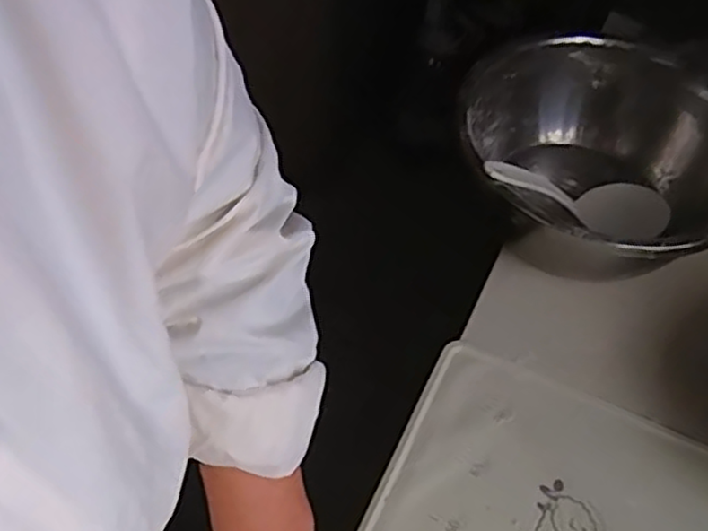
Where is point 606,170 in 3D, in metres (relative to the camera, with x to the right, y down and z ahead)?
(0.239, -0.089, 0.676)

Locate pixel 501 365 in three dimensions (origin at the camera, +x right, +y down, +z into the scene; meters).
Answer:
(0.114, 0.078, 0.551)

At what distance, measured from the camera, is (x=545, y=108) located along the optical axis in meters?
0.669

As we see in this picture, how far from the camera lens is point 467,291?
1.566 metres

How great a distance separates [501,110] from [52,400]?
21.36 inches

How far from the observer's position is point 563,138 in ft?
2.224

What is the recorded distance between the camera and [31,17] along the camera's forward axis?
0.613 feet

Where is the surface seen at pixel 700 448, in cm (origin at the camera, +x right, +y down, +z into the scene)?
(25.3, 13.4, 51.2)

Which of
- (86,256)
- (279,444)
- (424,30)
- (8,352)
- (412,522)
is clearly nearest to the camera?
(8,352)

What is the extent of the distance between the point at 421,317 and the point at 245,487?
1.242 meters

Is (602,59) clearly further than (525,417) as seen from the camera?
Yes

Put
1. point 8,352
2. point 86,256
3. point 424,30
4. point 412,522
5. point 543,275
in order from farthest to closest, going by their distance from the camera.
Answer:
point 424,30 > point 543,275 > point 412,522 > point 86,256 > point 8,352

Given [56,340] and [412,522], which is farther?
[412,522]

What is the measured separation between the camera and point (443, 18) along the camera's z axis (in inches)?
55.27

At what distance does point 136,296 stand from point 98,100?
69mm

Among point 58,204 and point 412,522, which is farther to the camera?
point 412,522

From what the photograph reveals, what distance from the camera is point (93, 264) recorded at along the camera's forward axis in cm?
23.2

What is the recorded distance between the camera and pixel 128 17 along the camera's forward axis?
0.690 ft

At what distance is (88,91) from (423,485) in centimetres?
37.5

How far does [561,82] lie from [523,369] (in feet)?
0.916

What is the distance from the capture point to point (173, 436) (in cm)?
29.2

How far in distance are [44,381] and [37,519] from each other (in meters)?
0.046

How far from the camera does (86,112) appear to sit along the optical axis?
0.674ft
